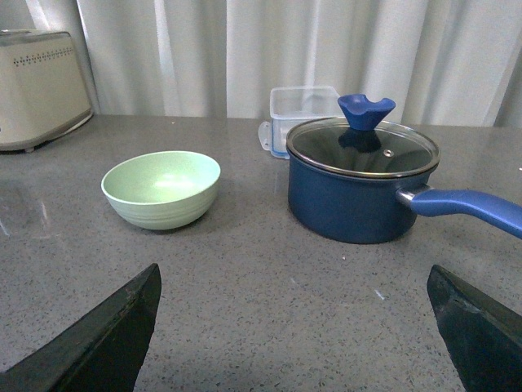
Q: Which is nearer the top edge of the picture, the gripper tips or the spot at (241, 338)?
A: the gripper tips
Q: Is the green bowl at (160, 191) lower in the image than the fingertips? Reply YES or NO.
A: NO
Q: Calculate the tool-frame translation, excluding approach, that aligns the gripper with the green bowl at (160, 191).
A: 0.144 meters left; 0.138 meters down
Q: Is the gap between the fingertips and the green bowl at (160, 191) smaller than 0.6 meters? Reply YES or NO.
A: YES
